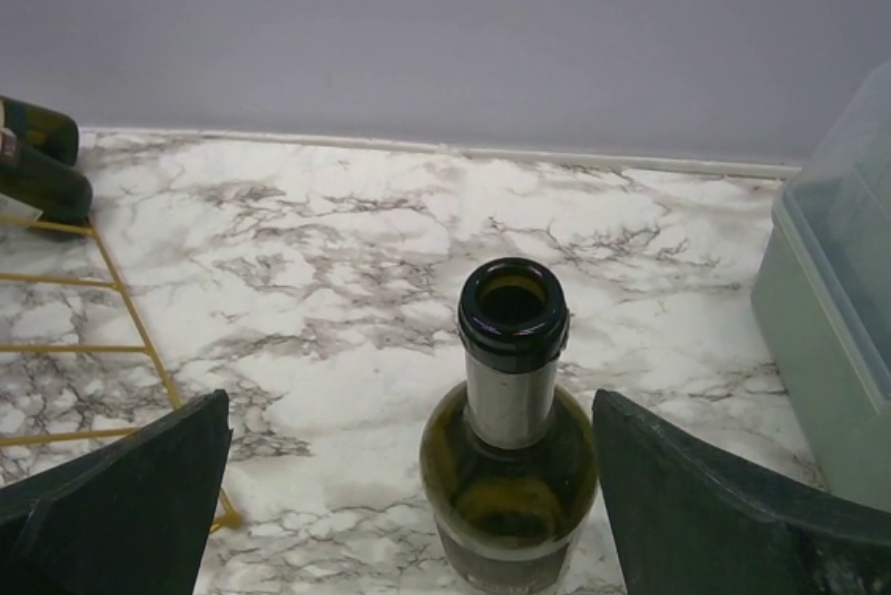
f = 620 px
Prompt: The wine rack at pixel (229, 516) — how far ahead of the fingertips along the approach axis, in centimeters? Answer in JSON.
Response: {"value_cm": 9.7}

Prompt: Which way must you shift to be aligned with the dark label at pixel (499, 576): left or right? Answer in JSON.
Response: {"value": "right"}

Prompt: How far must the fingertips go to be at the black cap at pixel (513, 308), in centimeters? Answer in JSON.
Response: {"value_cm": 3.9}

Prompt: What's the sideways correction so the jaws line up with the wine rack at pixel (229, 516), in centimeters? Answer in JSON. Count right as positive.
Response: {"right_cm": -13.6}

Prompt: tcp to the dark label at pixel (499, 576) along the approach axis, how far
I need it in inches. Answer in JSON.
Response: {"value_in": 0.4}

